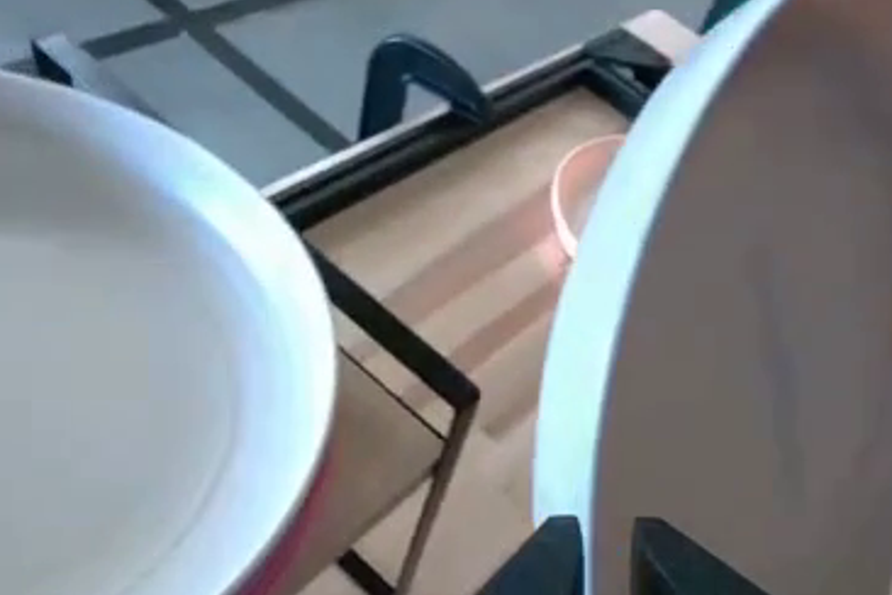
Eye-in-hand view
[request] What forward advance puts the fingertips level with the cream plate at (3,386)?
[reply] 9.2 centimeters
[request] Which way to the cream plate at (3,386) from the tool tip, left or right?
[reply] left
